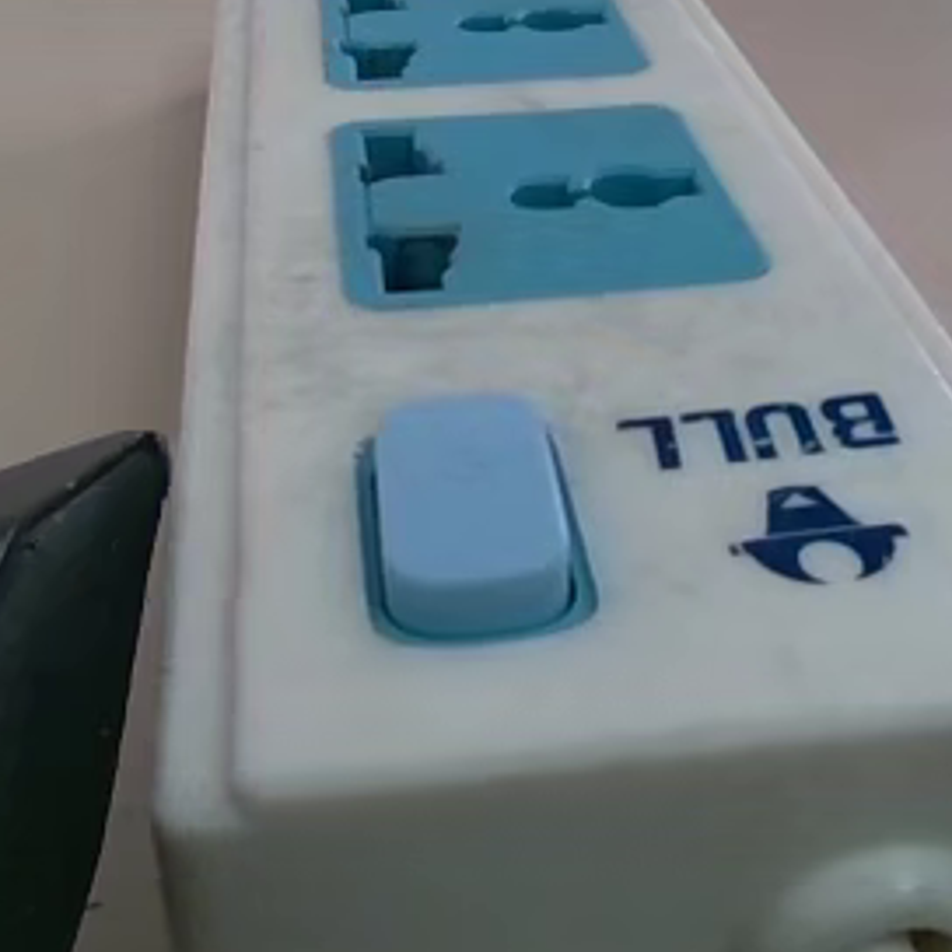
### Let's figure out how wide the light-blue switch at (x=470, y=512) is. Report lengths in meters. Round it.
0.01 meters

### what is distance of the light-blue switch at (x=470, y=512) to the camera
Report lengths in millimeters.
79 millimeters

